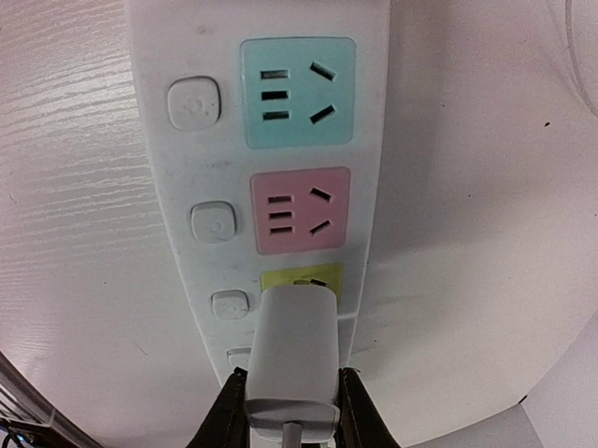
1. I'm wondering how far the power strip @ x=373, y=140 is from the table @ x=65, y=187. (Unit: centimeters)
13.2 centimeters
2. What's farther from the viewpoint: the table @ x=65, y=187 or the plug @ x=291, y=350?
the table
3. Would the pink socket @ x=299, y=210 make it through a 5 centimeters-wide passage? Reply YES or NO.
YES
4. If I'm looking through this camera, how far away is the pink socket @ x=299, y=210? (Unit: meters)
0.111 meters
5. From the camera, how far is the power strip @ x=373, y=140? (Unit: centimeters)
10.1 centimeters
